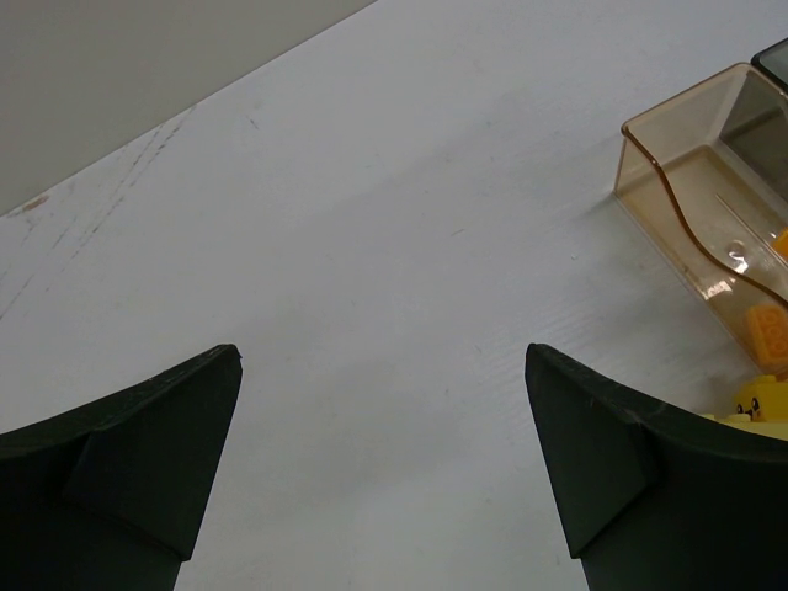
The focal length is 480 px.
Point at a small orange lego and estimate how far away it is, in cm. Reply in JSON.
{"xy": [767, 320], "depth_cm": 26.7}
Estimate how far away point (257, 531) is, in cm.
30.2
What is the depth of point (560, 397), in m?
0.117
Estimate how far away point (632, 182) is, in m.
0.318
